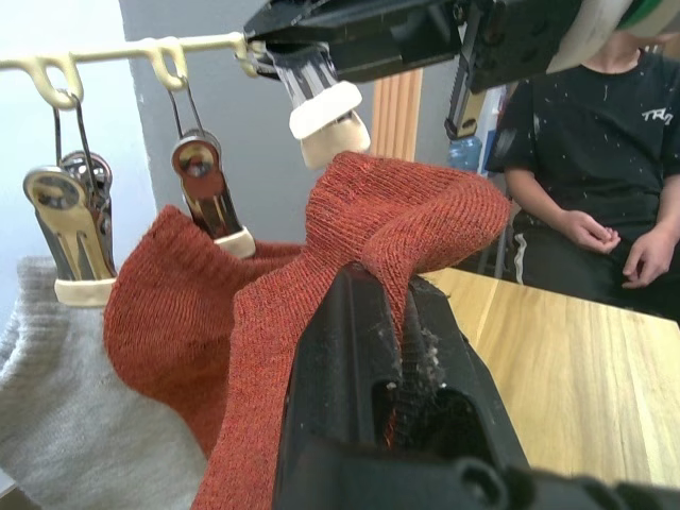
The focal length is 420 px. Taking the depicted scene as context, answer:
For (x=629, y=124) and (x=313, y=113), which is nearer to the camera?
(x=313, y=113)

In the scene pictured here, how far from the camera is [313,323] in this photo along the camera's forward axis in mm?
73

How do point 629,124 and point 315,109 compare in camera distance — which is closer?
point 315,109

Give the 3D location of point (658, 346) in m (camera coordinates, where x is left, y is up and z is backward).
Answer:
(-0.300, -0.085, -0.387)

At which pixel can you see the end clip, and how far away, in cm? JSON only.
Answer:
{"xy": [324, 105], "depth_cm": 12.0}

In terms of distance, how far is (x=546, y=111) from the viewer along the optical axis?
37.32 inches

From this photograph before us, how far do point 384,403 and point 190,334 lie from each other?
91 mm

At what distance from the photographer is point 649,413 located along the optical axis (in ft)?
1.066

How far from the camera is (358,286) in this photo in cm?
7.8

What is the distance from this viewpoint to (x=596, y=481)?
5.0 cm

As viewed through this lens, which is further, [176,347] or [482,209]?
[176,347]

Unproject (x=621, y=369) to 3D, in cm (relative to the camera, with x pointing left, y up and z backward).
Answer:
(-25.3, -10.2, -37.1)

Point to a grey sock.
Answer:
(64, 425)

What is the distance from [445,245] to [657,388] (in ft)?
1.222

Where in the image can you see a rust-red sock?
(361, 243)

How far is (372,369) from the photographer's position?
63 mm

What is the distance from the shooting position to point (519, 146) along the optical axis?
39.11 inches

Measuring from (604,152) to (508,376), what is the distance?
792 millimetres

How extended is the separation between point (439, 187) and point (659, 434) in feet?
1.077

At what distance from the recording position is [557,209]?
97.5 centimetres
